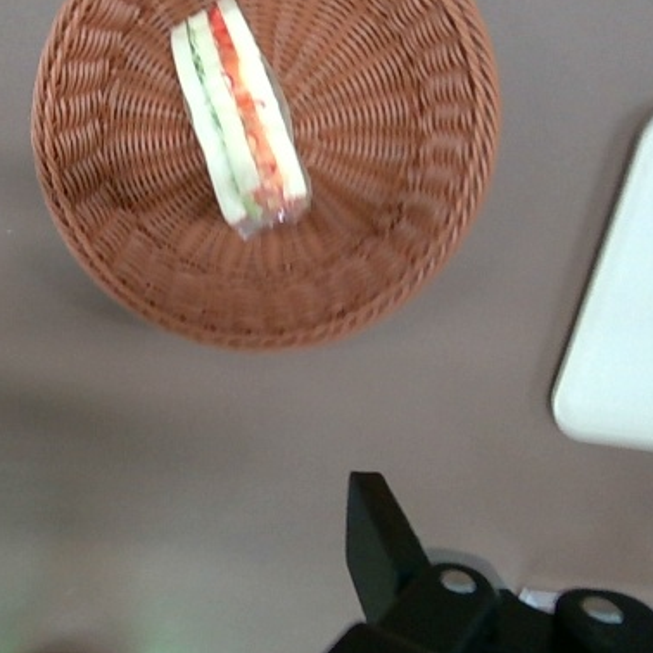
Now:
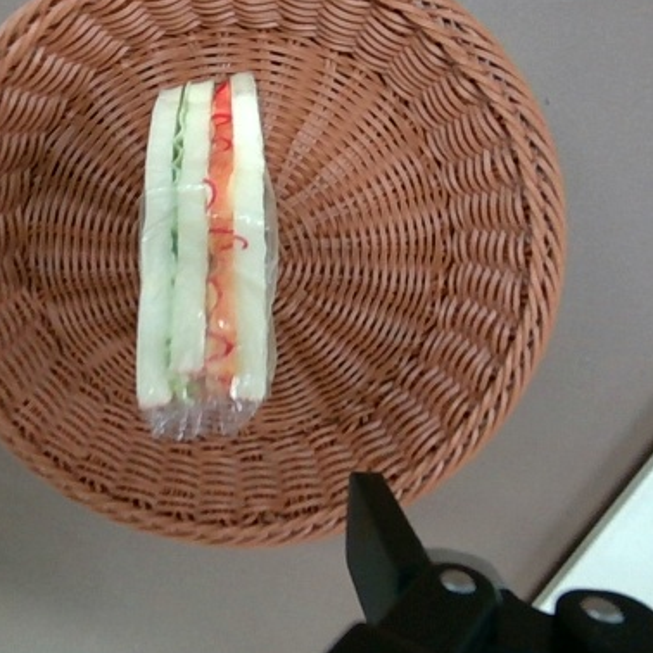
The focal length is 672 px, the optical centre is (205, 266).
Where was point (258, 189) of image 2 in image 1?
[260, 68]
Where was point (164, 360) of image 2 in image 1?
[235, 190]
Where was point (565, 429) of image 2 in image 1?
[551, 184]
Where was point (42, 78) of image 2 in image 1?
[89, 49]
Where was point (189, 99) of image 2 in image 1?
[193, 27]
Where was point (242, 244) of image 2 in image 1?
[261, 104]
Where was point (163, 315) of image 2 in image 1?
[224, 164]
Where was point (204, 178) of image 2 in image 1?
[222, 73]
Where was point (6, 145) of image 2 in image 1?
[78, 106]
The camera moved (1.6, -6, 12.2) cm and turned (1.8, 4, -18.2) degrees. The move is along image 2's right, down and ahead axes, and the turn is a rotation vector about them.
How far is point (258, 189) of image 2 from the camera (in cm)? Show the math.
Same point in image 1: (260, 68)
Lens distortion: small
Corrected for the turn = (260, 68) rotated by (-1.8, -4, 18.2) degrees = (268, 111)
Parallax in y = 111 - 189 = -78 px
Pixels from centre = 111 - 266 = -155 px
Depth = (focal length * move down - pixels from centre * move ahead) / parallax = (672 * (-6) - (-155) * 12.2) / (-78) = (-4032 - (-1891)) / (-78) = -2141 / (-78) = 27.4 cm
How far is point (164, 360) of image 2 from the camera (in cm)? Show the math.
Same point in image 1: (235, 190)
Lens distortion: small
Corrected for the turn = (235, 190) rotated by (-1.8, -4, 18.2) degrees = (208, 217)
Parallax in y = 217 - 360 = -143 px
Pixels from centre = 217 - 266 = -49 px
Depth = (focal length * move down - pixels from centre * move ahead) / parallax = (672 * (-6) - (-49) * 12.2) / (-143) = (-4032 - (-597.8)) / (-143) = -3434.2 / (-143) = 24.0 cm
